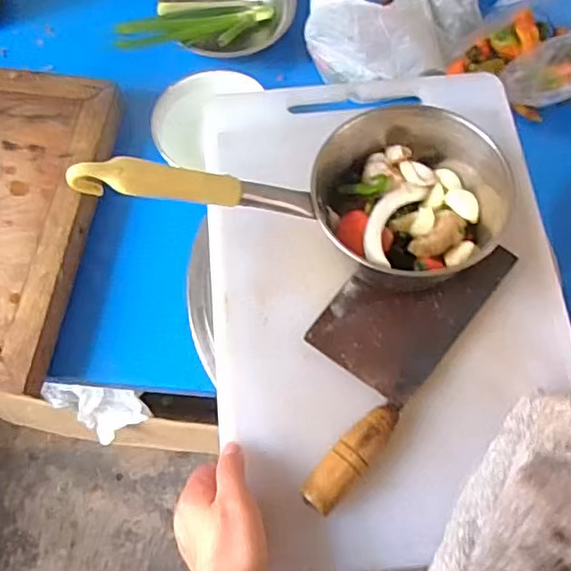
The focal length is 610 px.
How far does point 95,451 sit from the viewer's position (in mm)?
1317

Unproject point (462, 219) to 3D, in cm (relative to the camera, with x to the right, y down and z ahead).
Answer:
(15.8, -5.9, 53.7)

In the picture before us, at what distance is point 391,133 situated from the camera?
1.831 feet

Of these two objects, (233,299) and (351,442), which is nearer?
(351,442)

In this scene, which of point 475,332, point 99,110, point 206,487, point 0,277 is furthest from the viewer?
point 99,110

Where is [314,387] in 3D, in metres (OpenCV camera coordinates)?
(0.024, 0.086, 0.516)

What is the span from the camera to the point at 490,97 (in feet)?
2.033

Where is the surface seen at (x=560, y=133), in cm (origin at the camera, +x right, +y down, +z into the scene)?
(34.5, -19.1, 75.3)

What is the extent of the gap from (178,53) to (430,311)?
1.685 ft

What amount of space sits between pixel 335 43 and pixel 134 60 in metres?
0.276

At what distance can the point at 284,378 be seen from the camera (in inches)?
20.49

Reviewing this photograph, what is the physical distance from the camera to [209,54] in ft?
2.490

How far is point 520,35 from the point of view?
703 millimetres

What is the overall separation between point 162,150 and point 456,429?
428 mm

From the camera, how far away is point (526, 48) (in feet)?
2.296

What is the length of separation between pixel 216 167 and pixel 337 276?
0.546ft

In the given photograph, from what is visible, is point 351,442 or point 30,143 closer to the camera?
point 351,442

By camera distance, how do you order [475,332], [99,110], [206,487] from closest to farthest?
[206,487]
[475,332]
[99,110]

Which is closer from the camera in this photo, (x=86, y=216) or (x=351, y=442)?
(x=351, y=442)

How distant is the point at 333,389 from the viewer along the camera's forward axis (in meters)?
0.513

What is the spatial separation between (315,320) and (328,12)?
1.161 ft

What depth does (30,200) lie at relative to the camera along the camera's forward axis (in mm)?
668

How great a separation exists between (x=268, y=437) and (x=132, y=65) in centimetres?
54.0
